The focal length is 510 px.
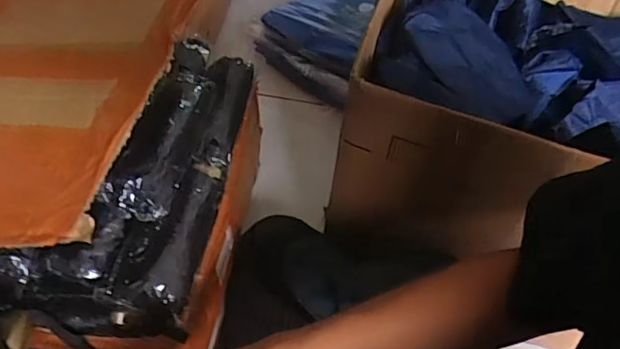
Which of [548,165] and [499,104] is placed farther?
[499,104]

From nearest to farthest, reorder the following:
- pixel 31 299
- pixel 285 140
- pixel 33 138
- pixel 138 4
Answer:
pixel 33 138 < pixel 31 299 < pixel 138 4 < pixel 285 140

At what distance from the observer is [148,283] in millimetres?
454

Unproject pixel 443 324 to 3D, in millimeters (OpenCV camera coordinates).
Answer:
(98, 110, 377)

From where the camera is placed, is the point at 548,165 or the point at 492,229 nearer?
the point at 548,165

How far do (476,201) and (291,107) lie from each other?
1.595 feet

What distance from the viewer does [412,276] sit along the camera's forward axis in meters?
0.554

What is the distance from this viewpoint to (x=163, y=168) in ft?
1.642

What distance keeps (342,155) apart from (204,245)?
168 mm

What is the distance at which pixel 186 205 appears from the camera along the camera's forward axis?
0.511 metres

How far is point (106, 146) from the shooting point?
0.388 meters

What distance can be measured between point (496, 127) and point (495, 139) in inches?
0.57

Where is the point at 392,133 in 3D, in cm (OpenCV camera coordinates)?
(7.9, -3.9, 49.3)

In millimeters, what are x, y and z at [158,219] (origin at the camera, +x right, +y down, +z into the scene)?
(-144, 43, 490)

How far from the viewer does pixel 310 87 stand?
94.5 cm

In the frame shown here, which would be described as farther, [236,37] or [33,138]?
[236,37]

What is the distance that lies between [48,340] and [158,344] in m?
0.098

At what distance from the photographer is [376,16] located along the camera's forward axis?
0.538 meters

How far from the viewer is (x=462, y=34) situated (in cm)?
55.1

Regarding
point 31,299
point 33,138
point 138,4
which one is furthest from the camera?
point 138,4

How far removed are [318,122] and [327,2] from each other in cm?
24.7

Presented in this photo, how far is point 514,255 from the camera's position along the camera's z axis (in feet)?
1.319

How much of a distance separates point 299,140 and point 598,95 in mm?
462
